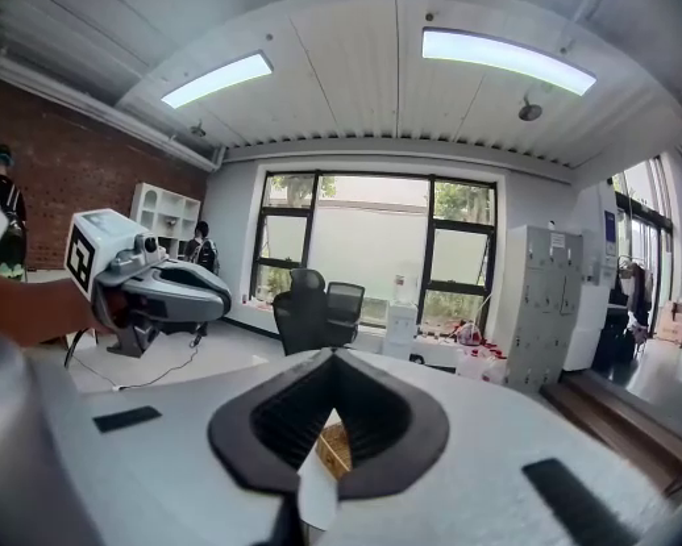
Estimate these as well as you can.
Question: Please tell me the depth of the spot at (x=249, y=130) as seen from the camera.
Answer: 2.33 m

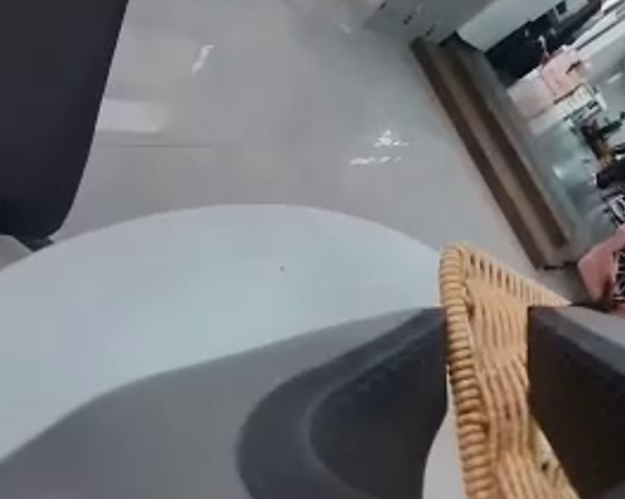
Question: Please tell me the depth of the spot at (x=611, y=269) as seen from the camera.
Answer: 1.72 m

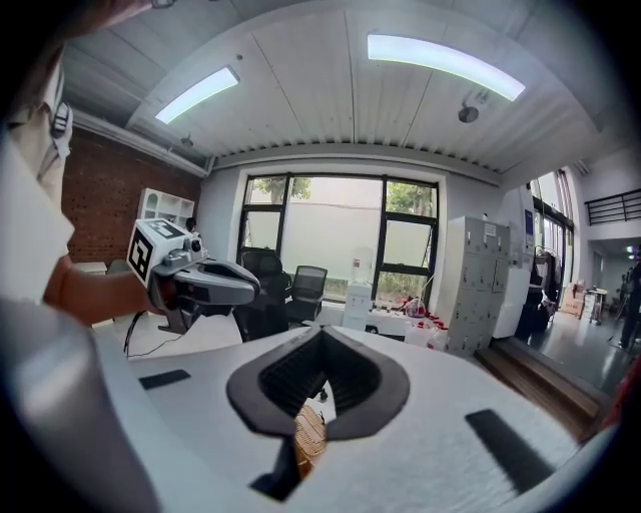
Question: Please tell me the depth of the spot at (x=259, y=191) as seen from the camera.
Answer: 2.90 m

